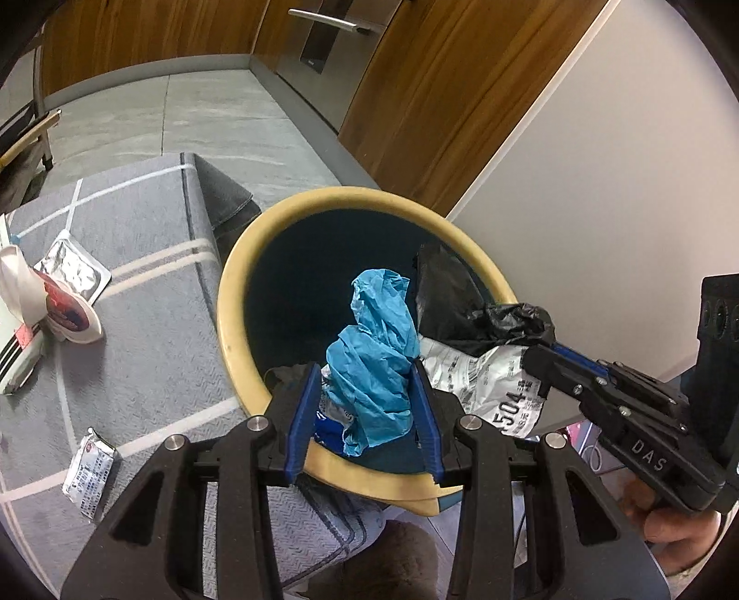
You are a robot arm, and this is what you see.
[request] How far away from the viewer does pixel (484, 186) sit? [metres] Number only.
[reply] 0.276
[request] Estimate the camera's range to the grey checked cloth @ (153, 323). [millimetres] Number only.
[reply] 149
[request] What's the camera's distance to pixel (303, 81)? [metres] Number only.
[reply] 0.675
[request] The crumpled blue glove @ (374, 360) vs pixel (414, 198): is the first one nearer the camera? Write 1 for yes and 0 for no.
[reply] 1
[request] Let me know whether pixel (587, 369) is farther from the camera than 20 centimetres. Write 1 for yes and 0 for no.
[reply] 0
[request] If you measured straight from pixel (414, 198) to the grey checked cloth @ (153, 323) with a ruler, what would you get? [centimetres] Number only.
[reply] 46.5
